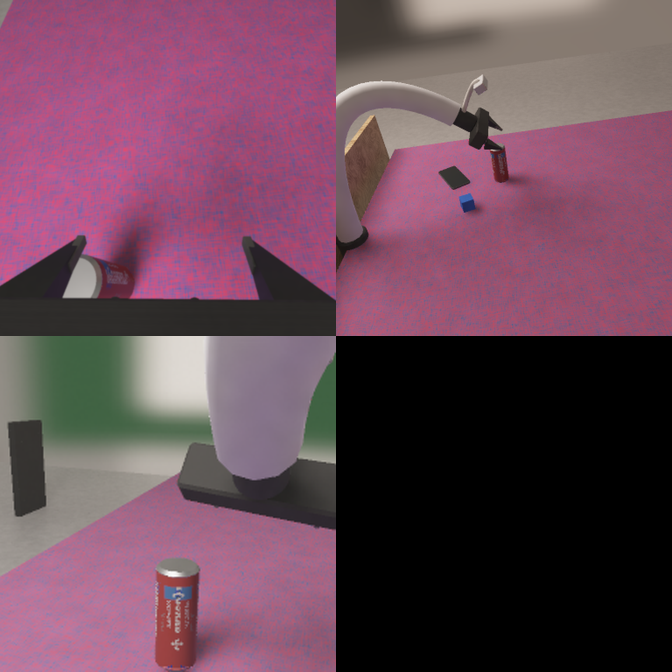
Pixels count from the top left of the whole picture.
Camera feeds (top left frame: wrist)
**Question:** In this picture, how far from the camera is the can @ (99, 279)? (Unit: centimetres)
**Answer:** It's 22.3 centimeters away.

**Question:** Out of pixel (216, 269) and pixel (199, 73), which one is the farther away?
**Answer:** It's pixel (199, 73).

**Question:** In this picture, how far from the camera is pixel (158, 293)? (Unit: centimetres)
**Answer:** Pixel (158, 293) sits about 32.8 centimeters away.

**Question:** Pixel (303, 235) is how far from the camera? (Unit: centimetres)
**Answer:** About 33.9 centimeters from the camera.

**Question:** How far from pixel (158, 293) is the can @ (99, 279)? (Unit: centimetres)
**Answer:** That's roughly 13.7 centimeters.

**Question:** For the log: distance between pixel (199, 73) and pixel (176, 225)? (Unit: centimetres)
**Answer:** 33.8 centimeters or so.

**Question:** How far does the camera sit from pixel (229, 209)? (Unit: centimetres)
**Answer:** Depth: 37.0 centimeters.

